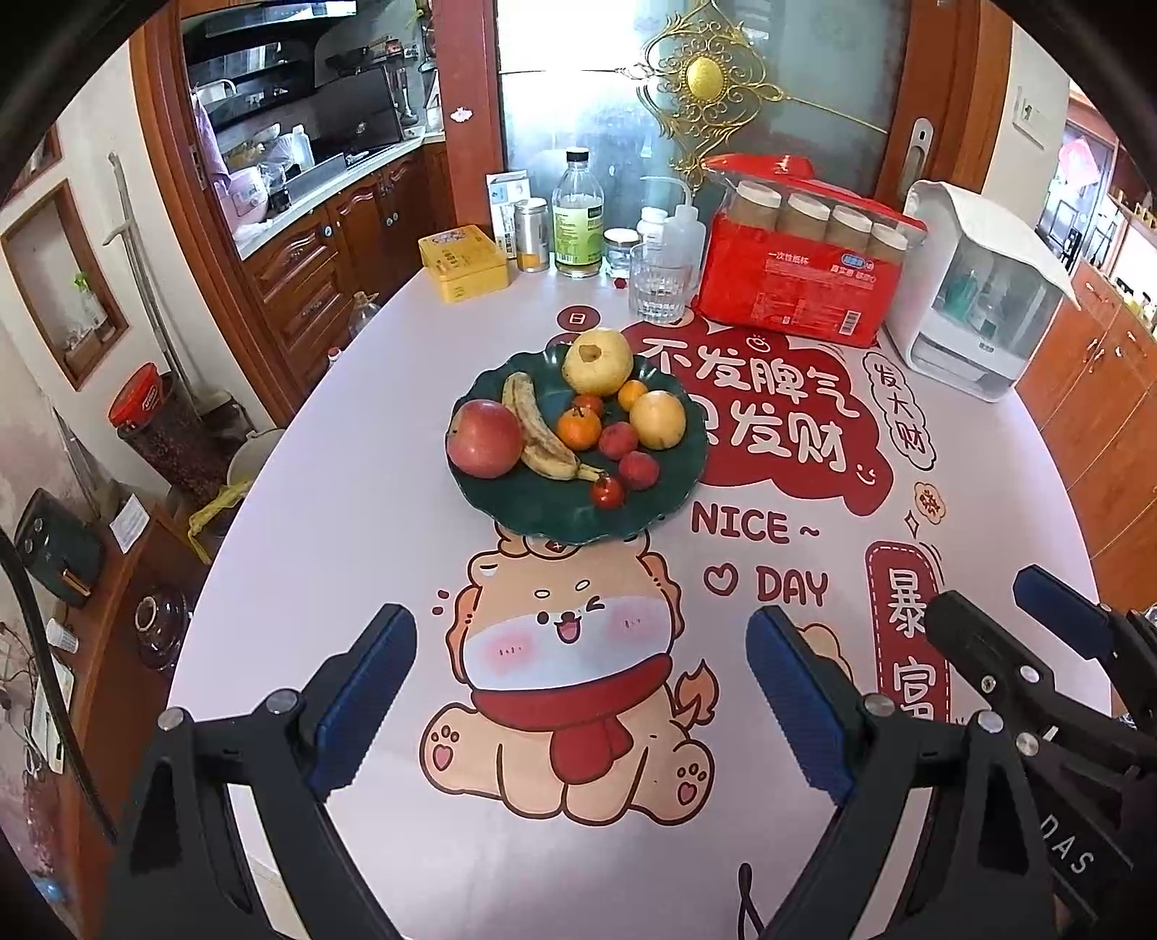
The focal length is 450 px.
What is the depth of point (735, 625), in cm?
32.4
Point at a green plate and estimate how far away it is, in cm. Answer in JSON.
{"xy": [556, 510], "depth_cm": 37.5}
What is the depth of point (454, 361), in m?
0.51
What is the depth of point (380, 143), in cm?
141.8
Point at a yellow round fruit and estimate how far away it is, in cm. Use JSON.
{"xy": [656, 416], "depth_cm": 38.5}
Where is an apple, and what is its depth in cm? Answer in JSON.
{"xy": [484, 439], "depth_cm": 34.7}
